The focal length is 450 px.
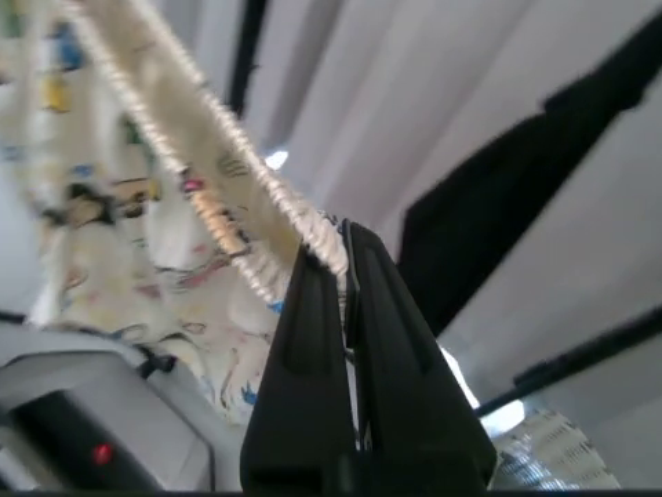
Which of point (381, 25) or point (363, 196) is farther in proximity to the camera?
point (363, 196)

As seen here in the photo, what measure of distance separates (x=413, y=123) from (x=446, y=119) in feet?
0.268

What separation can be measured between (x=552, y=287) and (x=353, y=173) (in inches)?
22.88

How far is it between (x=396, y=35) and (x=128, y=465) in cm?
100.4

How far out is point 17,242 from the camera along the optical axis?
1036 millimetres

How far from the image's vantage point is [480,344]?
1275 mm

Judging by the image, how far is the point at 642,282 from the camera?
94.6cm

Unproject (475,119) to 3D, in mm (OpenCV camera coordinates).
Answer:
(315, -284, 1000)

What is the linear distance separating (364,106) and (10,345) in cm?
100.9

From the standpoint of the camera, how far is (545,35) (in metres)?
0.840

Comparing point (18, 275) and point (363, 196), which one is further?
point (363, 196)

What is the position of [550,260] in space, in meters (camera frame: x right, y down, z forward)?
(0.501, 0.027, 1.048)

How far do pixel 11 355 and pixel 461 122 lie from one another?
111.8cm

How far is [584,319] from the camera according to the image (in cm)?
106.0

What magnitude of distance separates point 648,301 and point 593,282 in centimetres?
10.3

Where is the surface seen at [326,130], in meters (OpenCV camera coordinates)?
(-0.016, -0.334, 1.264)

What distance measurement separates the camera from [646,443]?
1.101 m

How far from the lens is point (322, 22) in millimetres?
1113

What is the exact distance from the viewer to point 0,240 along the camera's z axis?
40.25 inches

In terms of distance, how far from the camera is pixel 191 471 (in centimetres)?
68.3
